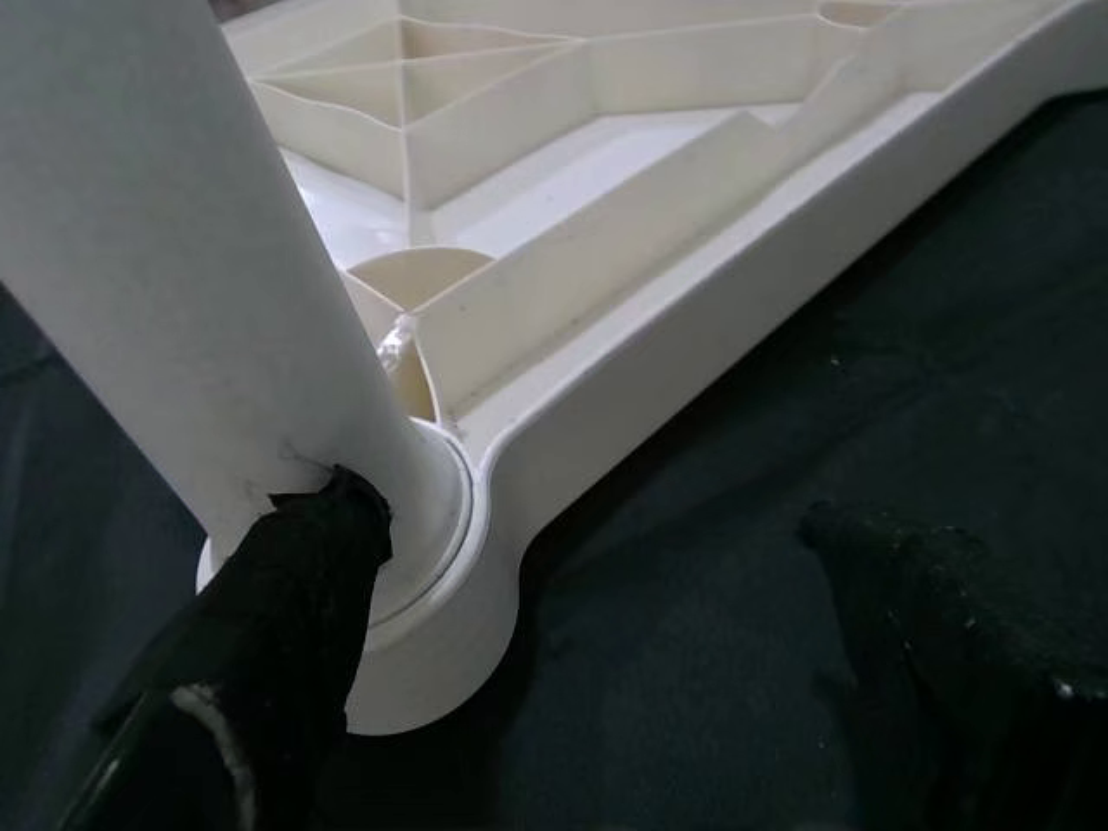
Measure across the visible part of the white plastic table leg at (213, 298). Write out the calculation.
True span ≈ 3.1 cm
Endpoints: (79, 373), (317, 241)
Span in the image = √((317 - 79)² + (373 - 241)²) = 272 px
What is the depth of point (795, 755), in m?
0.114
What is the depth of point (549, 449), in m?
0.131
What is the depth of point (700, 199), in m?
0.176
